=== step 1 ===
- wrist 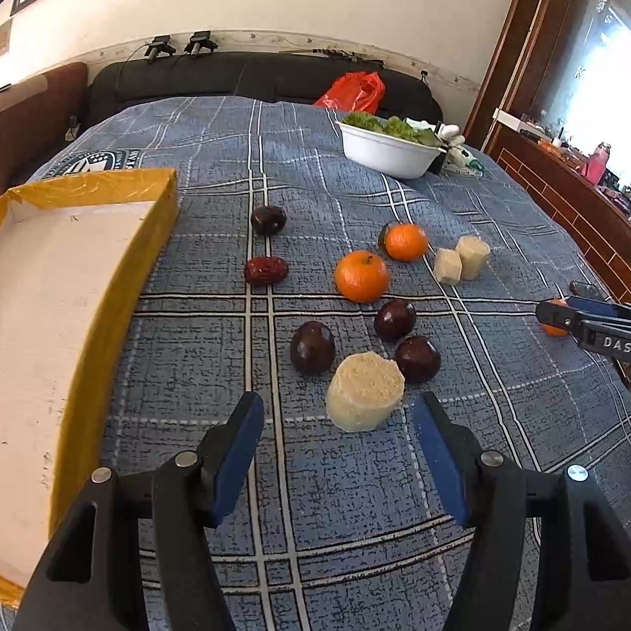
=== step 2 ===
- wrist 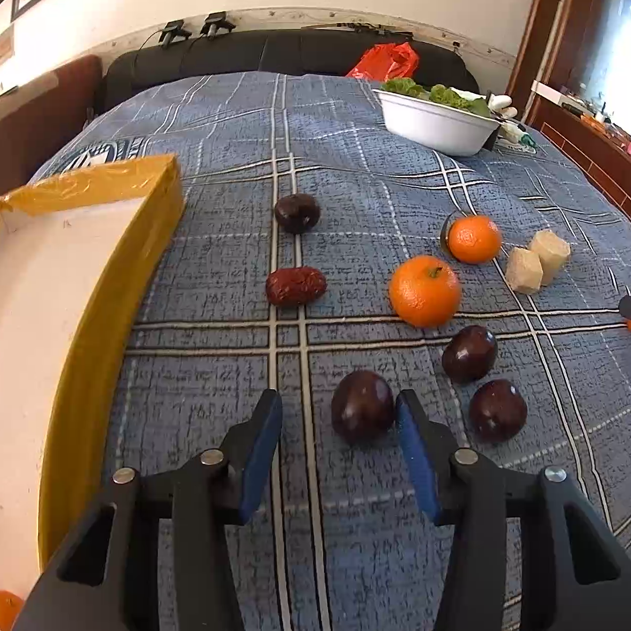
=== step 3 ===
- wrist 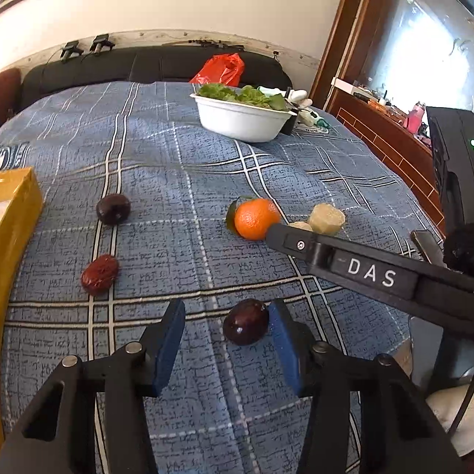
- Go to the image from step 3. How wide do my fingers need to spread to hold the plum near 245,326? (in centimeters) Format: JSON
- {"estimate_cm": 2.9}
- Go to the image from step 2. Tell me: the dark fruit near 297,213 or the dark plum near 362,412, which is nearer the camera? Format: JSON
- {"estimate": "dark plum"}
